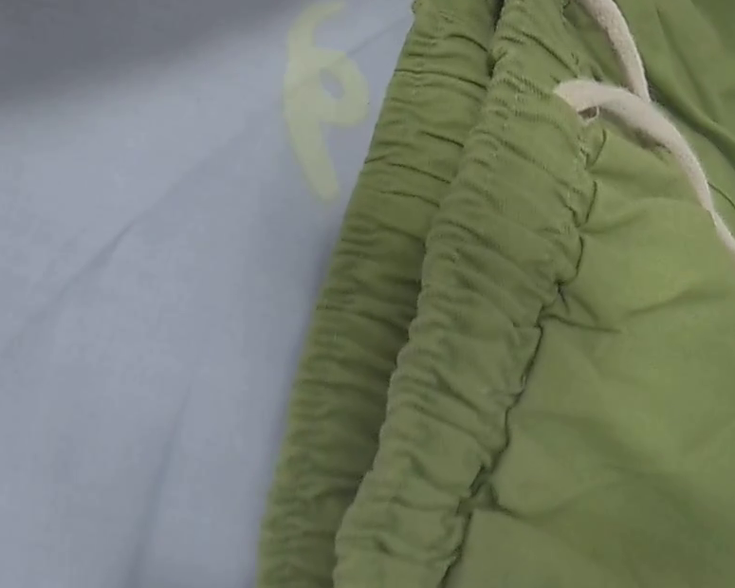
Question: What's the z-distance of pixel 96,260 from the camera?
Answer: about 0.093 meters

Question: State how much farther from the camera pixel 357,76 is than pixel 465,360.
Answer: about 0.038 meters

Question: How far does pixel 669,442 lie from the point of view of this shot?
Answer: about 0.101 meters

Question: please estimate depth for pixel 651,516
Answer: about 0.099 meters

